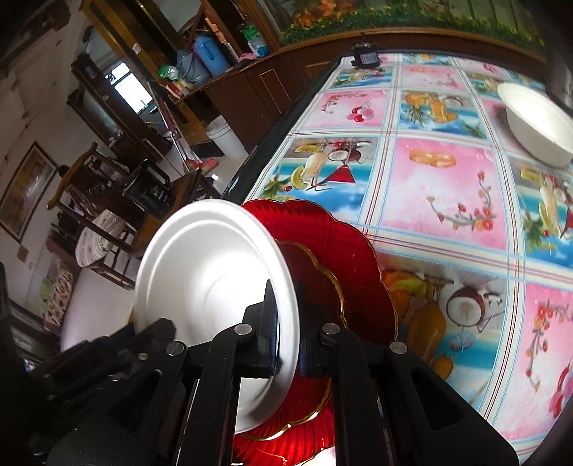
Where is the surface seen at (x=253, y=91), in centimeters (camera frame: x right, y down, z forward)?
(-19.4, -89.7, 117.2)

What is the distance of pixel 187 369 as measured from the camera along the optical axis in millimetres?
59

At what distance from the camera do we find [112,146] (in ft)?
9.89

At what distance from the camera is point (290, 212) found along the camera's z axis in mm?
161

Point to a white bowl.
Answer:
[537, 125]

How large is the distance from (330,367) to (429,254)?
127mm

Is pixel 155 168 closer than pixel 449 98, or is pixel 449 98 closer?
pixel 449 98

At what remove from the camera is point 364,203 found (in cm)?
19.2

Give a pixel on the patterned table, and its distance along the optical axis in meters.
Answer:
(430, 179), 0.172 meters

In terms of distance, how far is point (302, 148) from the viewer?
0.28 metres

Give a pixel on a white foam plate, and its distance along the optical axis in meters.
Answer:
(208, 272), 0.149 meters

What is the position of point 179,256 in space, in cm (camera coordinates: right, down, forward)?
(-7.2, 1.5, 14.1)

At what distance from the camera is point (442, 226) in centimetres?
14.7

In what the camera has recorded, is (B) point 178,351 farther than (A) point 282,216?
No

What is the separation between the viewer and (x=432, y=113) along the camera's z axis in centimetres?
21.4

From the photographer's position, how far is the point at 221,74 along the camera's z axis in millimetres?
1160

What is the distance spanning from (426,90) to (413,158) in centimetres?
18.7

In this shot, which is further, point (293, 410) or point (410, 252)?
point (410, 252)

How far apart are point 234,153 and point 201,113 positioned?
1.699ft

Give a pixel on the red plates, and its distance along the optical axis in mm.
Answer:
(340, 251), 133 mm

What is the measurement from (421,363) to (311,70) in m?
1.43
